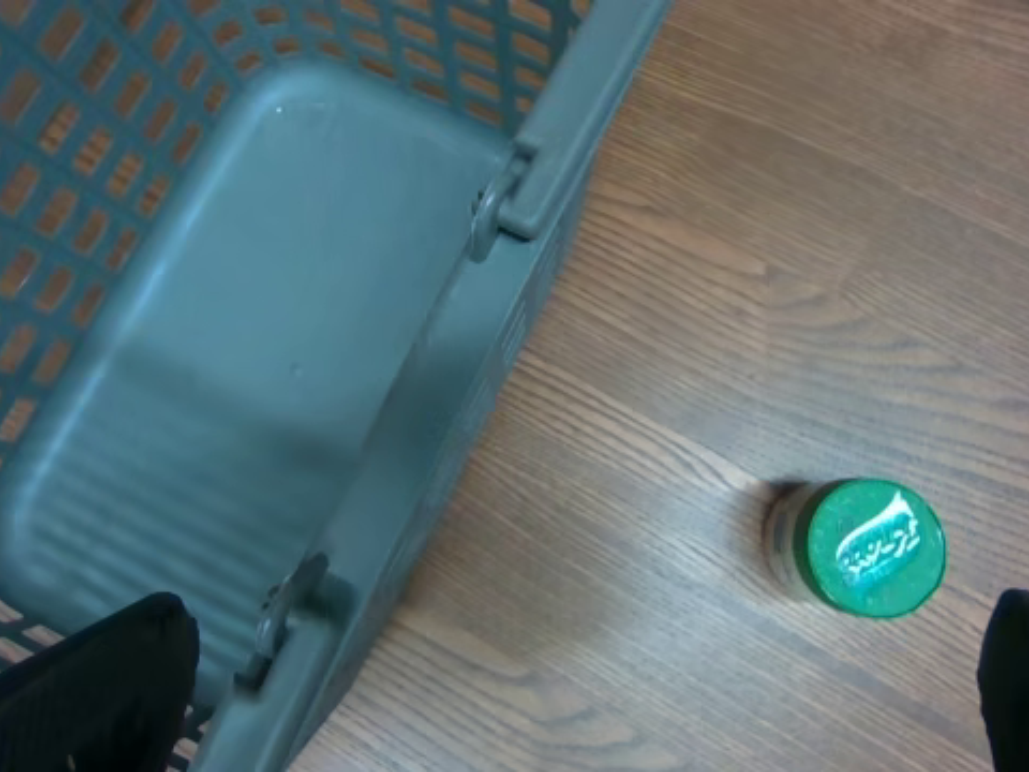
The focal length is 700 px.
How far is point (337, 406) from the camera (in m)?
0.418
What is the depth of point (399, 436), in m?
0.148
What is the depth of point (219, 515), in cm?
40.8
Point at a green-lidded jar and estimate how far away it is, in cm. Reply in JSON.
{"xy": [852, 528], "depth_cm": 32.6}
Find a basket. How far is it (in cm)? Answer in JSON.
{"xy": [232, 196], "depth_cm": 44.4}
